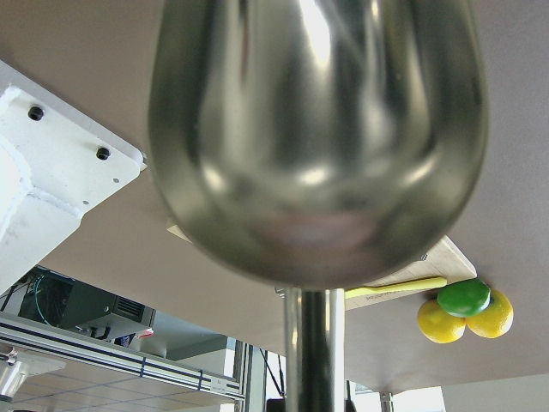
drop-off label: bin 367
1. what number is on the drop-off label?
the drop-off label says bin 367.
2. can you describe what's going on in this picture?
a shiny metal scoop is held right in front of the camera, over a brownish table. behind it there's a wooden board with something long and yellow on it, and a little cluster of yellow and green fruit next to it. a white metal plate with dark bolts sits on the left, with metal framing and some equipment along the bottom.
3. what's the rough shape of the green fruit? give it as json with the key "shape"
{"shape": "oval"}
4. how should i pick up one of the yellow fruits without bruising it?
gently, with a light grip
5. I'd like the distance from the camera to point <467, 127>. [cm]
approximately 18.9 cm
